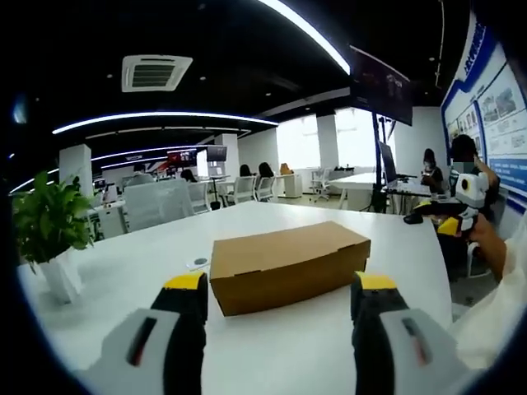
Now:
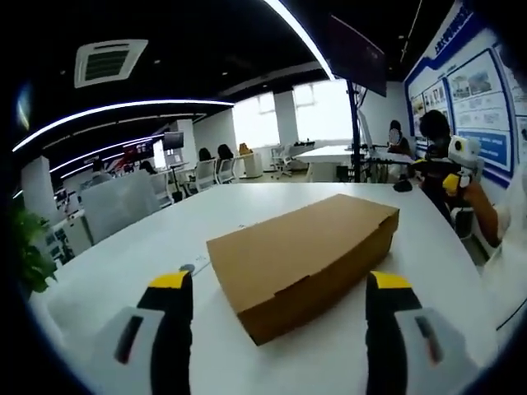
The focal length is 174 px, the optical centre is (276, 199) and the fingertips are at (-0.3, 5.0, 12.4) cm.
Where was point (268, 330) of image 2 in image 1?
[234, 304]
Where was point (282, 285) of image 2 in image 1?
[244, 271]
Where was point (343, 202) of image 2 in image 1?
[328, 228]
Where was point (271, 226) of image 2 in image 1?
[266, 237]
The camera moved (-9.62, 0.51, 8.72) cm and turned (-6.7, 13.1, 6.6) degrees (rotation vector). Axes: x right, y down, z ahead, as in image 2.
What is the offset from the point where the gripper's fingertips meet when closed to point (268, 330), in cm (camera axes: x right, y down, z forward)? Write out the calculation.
Same point in image 1: (234, 304)
Lens distortion: too large to triangulate
Depth by eye ≈ 15.2 cm
Right of the camera ≈ -0.9 cm
Down from the camera ≈ 14.5 cm
Offset = (right, down, depth) - fingertips = (-0.9, 14.5, 15.2) - (-0.3, 5.0, 12.4) = (-0.6, 9.5, 2.8) cm
Between the fingers? no
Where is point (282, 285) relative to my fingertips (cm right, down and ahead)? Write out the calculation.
Same point in image 1: (244, 271)
Lens distortion: small
Corrected for the turn = (244, 271) rotated by (6.7, -13.1, -6.6) degrees = (211, 257)
Parallax in x = 211 - 282 = -71 px
Pixels from centre = 211 - 276 = -65 px
Depth = (focal length · move right - pixels from centre · move ahead) / parallax = (174 · (-9.62) - (-65) · 8.72) / (-71) = (-1673.88 - (-566.8)) / (-71) = -1107.08 / (-71) = 15.6 cm
Right of the camera ≈ 0.6 cm
Down from the camera ≈ 8.4 cm
Offset = (right, down, depth) - fingertips = (0.6, 8.4, 15.6) - (-0.3, 5.0, 12.4) = (0.9, 3.4, 3.2) cm
Between the fingers? no
